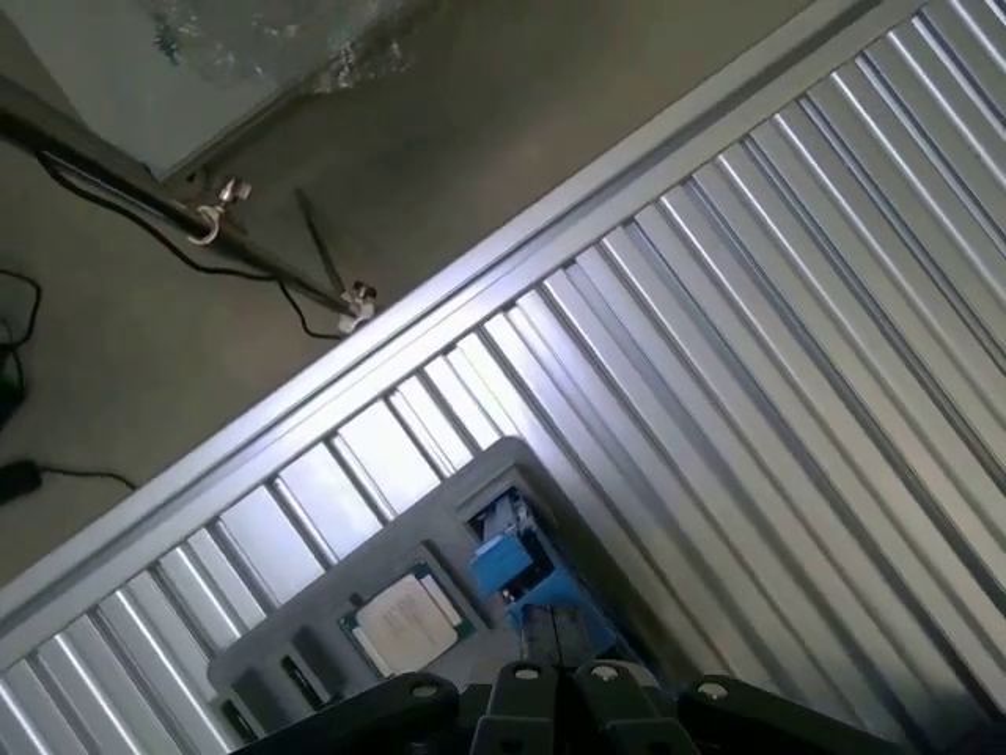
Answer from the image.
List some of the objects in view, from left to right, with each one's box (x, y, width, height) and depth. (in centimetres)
- clear plastic bag: [138, 0, 297, 91]; 107.0 cm
- metal clamp: [187, 178, 65, 69]; 42.7 cm
- metal clamp: [336, 282, 41, 53]; 85.8 cm
- blue plastic part: [472, 491, 146, 163]; 17.1 cm

